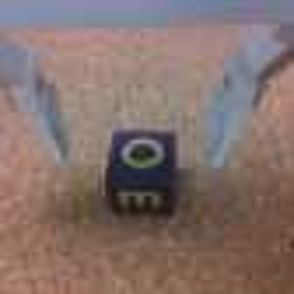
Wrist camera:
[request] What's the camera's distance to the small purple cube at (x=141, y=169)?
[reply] The camera is 18.8 centimeters from the small purple cube at (x=141, y=169).
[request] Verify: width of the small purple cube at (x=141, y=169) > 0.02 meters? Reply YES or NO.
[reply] YES
